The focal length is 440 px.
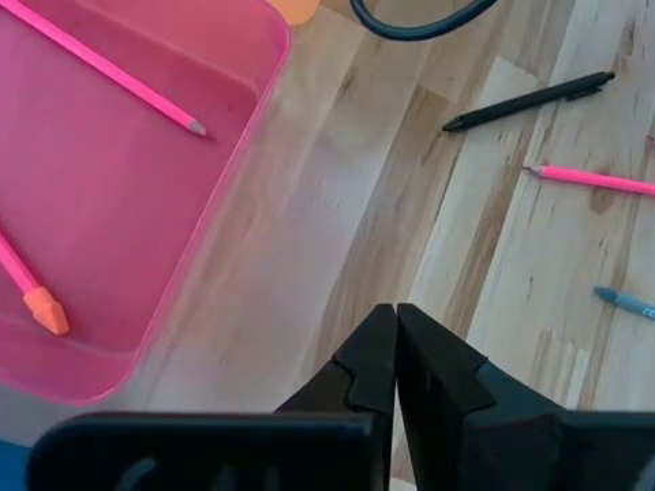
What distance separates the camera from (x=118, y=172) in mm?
247

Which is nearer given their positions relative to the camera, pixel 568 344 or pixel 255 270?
pixel 255 270

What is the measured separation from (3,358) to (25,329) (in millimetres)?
16

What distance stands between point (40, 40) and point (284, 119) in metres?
0.135

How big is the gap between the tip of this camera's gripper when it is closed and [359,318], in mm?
151

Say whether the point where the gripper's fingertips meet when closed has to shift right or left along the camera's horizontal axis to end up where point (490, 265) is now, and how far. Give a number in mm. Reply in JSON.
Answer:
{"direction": "right", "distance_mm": 85}

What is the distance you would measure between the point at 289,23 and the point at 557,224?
0.711 ft

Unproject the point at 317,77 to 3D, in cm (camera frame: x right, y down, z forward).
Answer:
(-0.6, -10.4, 27.5)

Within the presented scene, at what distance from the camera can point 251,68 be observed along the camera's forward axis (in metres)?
0.267

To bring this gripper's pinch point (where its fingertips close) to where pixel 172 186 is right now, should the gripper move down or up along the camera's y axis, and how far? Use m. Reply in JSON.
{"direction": "up", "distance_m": 0.053}

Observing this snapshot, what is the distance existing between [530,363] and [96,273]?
0.257 meters

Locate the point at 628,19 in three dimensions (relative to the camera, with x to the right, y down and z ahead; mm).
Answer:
(234, -176, 324)

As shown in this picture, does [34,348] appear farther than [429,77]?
No

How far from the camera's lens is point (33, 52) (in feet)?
0.817

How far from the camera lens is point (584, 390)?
0.273 meters

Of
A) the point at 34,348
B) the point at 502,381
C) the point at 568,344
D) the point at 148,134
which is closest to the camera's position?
the point at 502,381

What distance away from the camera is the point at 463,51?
295mm

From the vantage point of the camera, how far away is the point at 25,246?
23.5 cm

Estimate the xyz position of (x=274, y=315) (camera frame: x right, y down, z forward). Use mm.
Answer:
(-29, 39, 250)

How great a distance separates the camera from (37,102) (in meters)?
0.246

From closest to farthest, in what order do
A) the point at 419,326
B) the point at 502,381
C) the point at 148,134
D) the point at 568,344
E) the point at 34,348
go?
the point at 502,381, the point at 419,326, the point at 34,348, the point at 148,134, the point at 568,344

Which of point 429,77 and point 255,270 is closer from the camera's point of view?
point 255,270

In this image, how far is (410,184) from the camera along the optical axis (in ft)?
0.900

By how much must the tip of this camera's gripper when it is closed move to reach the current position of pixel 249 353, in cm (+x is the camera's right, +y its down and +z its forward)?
(-6.1, 3.9, 13.6)

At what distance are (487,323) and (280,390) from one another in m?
0.132

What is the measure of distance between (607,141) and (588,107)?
1.12 inches

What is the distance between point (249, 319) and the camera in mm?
247
